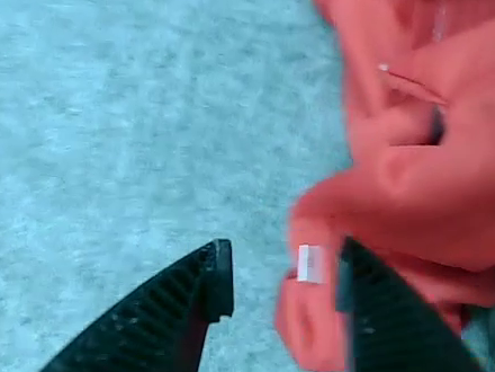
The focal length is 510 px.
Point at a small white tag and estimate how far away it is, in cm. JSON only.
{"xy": [309, 255], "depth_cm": 21.9}
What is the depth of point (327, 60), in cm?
23.5
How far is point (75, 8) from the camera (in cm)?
23.9
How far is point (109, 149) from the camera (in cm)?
23.6
